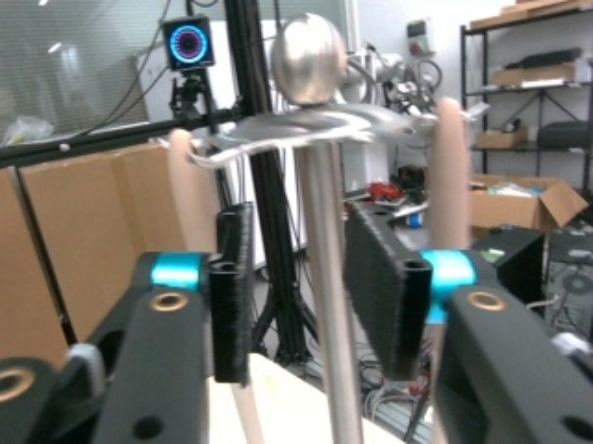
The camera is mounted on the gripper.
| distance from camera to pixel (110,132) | 1.0 m |
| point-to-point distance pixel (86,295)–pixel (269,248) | 0.9 m |
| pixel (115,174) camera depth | 1.7 m |
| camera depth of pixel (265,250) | 1.5 m |
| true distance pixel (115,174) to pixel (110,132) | 0.7 m |
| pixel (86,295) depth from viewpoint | 1.7 m |
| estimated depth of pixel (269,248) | 1.4 m |
